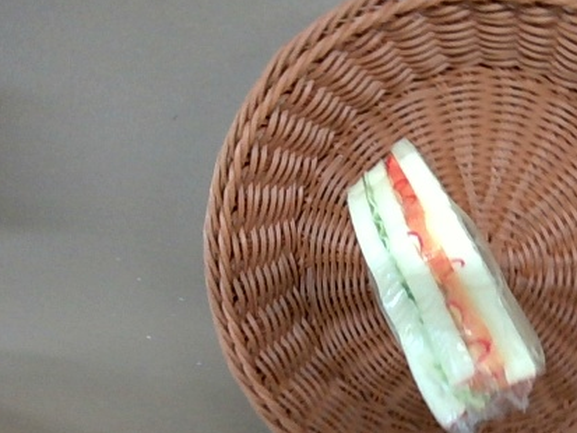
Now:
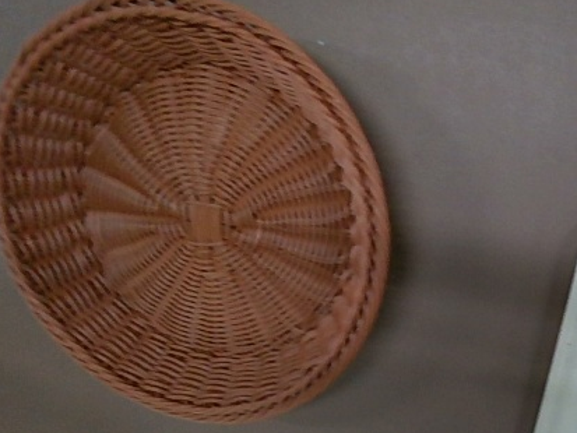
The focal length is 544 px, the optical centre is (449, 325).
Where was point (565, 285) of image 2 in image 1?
out of view
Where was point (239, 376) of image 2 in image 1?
out of view
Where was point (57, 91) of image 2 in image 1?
[298, 120]
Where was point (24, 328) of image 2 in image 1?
out of view
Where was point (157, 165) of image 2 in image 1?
hidden
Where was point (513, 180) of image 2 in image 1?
out of view
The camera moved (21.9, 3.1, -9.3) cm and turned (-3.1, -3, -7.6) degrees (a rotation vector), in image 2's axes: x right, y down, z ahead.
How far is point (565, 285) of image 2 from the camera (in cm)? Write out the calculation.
Same point in image 1: out of view, so can't triangulate
Depth by eye ≈ 40.1 cm
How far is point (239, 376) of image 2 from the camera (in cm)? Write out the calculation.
Same point in image 1: out of view, so can't triangulate
Depth by eye ≈ 42.9 cm
